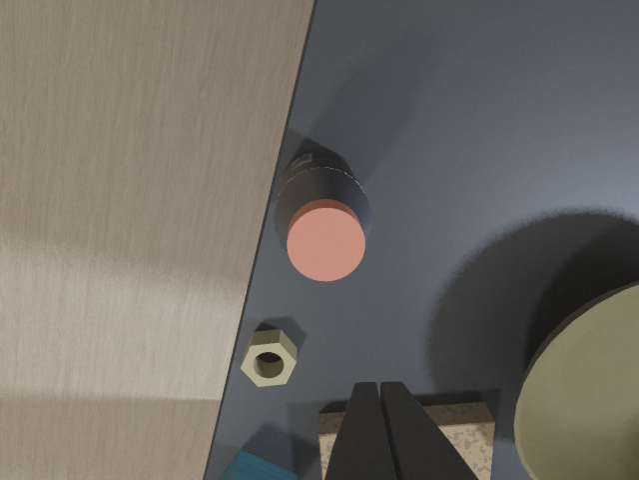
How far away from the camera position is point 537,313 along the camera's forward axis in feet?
0.991

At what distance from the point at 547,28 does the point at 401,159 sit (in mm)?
104

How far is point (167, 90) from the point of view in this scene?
0.879 meters

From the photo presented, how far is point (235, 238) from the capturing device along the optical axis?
98.8cm

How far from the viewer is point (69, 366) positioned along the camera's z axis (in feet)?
3.565

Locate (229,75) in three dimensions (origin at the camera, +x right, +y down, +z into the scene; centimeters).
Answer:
(-17.9, -32.5, 87.3)

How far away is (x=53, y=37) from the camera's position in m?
0.841

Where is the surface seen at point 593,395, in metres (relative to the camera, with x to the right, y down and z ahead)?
(0.200, 0.113, 0.322)

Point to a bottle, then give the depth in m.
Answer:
(321, 215), 0.165 m

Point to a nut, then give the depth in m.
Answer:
(266, 369), 0.301 m

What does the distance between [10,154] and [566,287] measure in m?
1.033

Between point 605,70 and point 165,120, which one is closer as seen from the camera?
point 605,70

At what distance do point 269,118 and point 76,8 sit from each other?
404 mm

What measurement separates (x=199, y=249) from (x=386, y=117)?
80.6 centimetres

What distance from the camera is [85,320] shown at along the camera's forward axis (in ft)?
3.429

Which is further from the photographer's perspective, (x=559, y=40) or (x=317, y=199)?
(x=559, y=40)

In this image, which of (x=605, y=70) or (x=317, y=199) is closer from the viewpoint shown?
(x=317, y=199)

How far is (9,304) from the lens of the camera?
1025 millimetres

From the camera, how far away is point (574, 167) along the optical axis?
26.9cm

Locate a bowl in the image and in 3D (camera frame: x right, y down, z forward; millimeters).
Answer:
(584, 395), at (193, 113, 322)
